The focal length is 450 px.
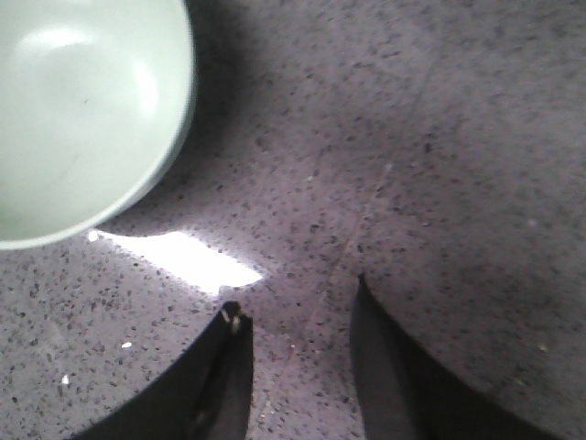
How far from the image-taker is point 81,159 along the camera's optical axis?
0.675 feet

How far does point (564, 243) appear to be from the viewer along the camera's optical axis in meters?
0.201

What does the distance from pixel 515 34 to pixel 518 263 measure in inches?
4.08

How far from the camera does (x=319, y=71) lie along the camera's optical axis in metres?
0.209

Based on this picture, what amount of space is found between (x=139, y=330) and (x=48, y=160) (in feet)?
0.285

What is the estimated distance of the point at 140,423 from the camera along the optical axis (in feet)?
0.215

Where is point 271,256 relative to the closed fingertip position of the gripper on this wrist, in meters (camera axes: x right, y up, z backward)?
(-0.011, 0.011, -0.089)

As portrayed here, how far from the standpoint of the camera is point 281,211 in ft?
0.676

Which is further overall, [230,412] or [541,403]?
[541,403]

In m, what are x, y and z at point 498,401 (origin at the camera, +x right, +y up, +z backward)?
(0.091, -0.084, -0.198)

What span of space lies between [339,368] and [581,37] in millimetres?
185

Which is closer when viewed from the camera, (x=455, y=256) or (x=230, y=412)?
(x=230, y=412)

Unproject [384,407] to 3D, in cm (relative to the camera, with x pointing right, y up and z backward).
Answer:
(1.7, -3.5, -8.0)

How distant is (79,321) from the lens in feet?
0.680

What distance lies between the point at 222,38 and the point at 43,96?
8.7 cm

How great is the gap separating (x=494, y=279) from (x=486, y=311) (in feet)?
0.048

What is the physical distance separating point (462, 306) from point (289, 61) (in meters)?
0.135

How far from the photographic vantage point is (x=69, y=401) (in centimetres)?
20.5

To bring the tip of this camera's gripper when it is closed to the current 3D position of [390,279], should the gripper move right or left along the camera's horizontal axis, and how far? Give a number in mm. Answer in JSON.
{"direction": "right", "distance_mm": 42}

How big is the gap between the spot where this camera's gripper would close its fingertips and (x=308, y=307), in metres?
0.088

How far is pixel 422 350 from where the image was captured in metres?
0.086

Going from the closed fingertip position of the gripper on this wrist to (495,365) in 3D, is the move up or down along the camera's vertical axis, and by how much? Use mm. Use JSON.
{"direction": "down", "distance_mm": 36}

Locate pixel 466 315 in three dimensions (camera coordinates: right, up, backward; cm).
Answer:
(7.8, -4.7, -20.0)

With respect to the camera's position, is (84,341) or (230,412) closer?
(230,412)

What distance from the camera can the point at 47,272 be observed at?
8.21 inches
